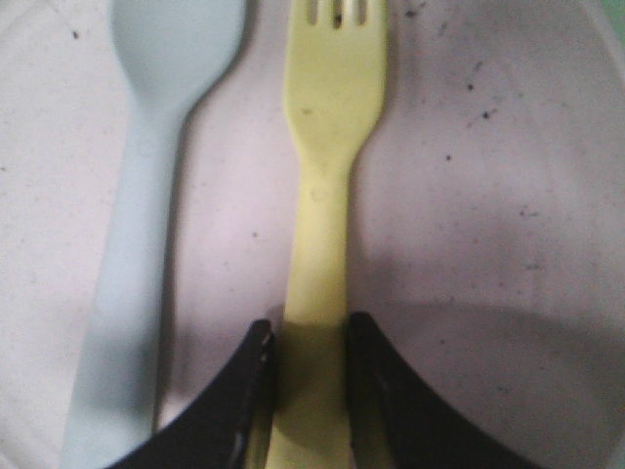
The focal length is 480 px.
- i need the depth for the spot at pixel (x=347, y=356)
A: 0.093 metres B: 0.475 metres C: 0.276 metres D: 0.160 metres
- A
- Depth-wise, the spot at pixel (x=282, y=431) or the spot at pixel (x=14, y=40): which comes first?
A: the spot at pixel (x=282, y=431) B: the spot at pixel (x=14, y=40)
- A
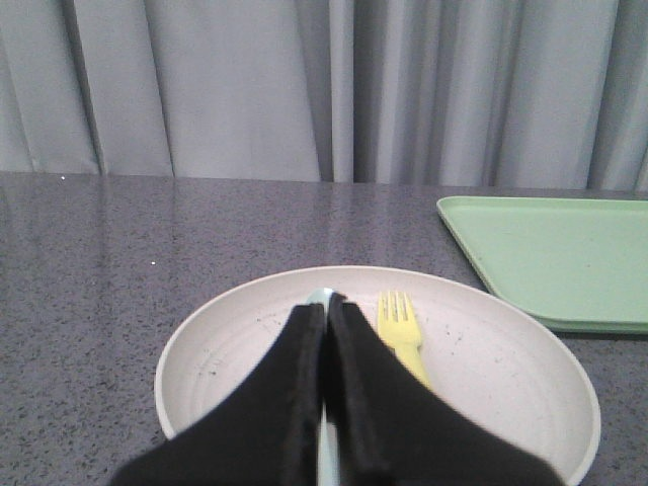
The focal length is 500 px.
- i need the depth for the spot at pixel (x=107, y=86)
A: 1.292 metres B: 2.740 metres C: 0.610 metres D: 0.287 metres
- C
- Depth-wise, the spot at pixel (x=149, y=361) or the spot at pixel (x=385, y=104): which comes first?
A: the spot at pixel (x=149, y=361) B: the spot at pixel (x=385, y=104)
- A
